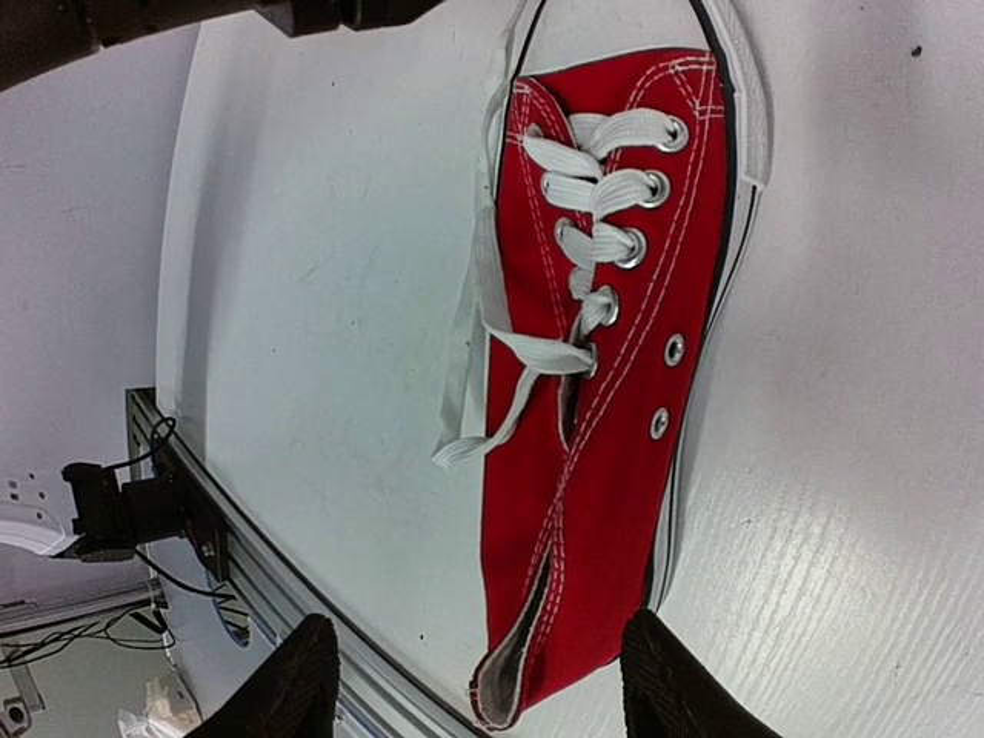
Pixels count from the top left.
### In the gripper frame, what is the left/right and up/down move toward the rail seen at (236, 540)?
Left 20.9 centimetres / down 22.1 centimetres.

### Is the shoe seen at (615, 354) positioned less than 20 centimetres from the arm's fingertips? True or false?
True.

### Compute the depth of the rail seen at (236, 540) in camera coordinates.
40.2 centimetres.

